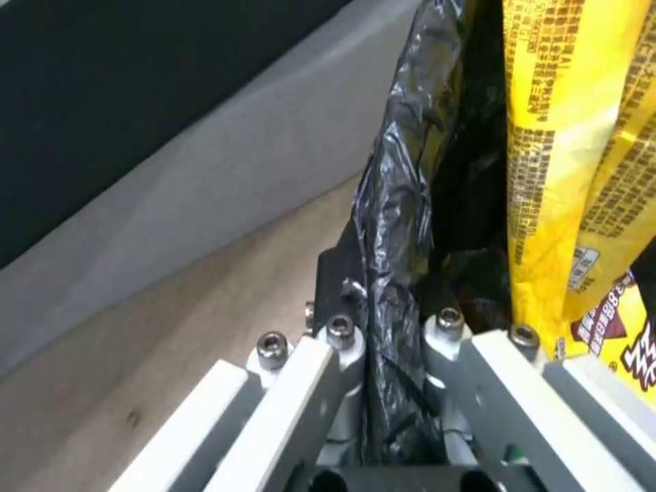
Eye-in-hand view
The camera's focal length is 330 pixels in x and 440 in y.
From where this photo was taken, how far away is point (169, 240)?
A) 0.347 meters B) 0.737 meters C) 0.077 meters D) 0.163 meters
A)
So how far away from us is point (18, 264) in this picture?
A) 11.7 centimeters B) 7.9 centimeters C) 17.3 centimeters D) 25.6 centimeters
D)
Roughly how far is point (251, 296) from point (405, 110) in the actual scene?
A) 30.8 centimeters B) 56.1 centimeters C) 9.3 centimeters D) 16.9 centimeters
A)
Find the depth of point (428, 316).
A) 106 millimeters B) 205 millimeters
A)
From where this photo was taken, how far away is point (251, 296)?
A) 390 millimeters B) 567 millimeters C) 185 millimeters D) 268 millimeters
A)
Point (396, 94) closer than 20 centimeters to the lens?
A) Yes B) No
A)
